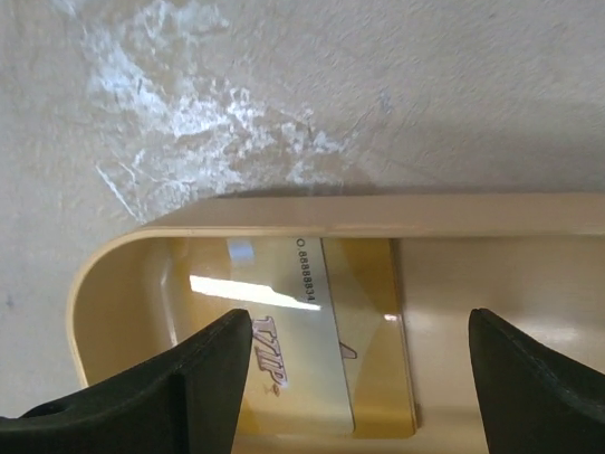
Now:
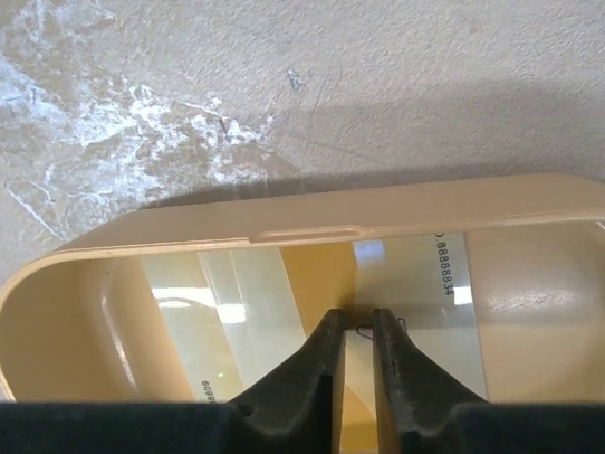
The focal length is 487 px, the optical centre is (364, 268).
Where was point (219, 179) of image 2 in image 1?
[297, 182]
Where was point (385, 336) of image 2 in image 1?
on the gripper
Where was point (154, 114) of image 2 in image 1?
[248, 116]
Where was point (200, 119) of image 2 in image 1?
[290, 126]
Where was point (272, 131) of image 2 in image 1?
[356, 145]
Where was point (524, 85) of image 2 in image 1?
[594, 134]
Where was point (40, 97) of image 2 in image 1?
[145, 88]
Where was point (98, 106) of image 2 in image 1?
[198, 102]
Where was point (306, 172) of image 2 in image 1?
[380, 187]
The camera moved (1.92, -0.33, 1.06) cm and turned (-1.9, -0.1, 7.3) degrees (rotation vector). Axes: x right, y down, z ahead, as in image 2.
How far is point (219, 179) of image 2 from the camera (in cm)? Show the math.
Match in image 1: (297, 182)
Lens distortion: small
Without the rotation = (297, 182) rotated by (1.9, 0.1, -7.3) degrees = (286, 175)
Shift in x = 286 − 219 = 67 px
Pixels from centre = 286 − 364 = -78 px
Depth = (focal length × move right − pixels from centre × move ahead) ÷ shift = (487 × 1.92 − (-78) × 1.06) ÷ 67 = (935.04 − (-82.68)) ÷ 67 = 1017.72 ÷ 67 = 15.2 cm
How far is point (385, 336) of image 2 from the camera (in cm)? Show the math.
Match in image 1: it moves with the camera, so can't triangulate
Estimated depth ≈ 11.7 cm
